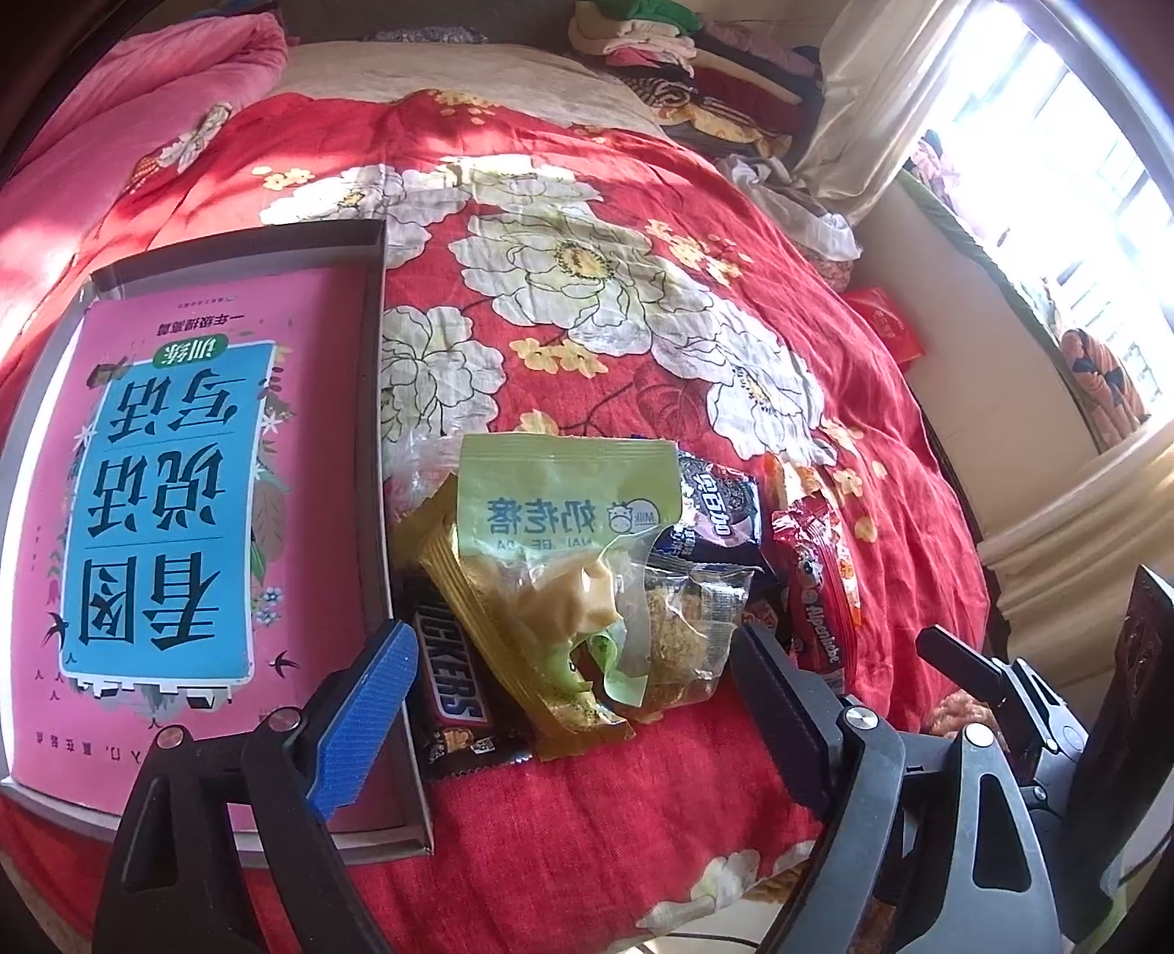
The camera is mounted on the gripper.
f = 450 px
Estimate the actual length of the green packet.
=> 8.6 cm
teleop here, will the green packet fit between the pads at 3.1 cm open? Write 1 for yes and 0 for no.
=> 0
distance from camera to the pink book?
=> 13.7 cm
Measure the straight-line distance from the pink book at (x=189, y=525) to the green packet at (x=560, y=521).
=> 15.7 cm
